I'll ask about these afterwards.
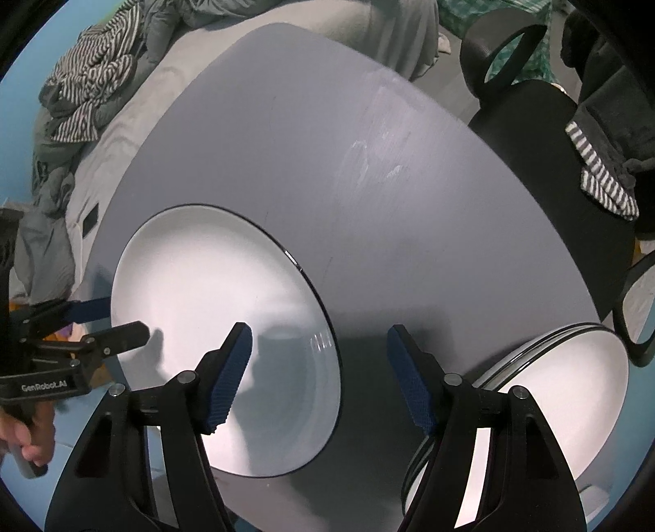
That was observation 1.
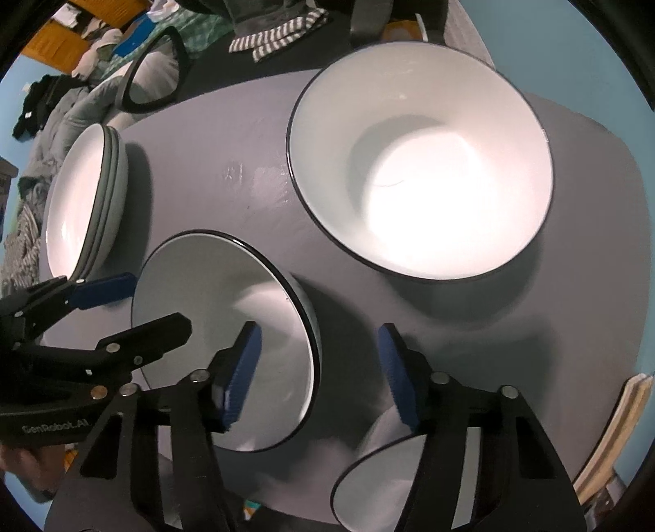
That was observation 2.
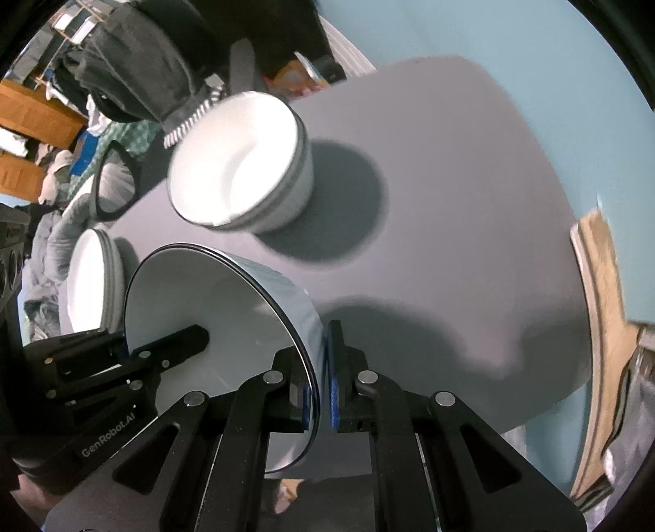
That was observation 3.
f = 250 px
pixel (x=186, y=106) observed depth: 21.7 inches
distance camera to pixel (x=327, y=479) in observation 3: 7.5 inches
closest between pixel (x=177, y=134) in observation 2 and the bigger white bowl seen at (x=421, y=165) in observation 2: the bigger white bowl seen at (x=421, y=165) in observation 2
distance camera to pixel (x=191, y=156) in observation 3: 7.3 inches
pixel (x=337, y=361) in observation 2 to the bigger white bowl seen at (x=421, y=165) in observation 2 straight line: 4.9 inches
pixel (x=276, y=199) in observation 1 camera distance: 5.4 inches
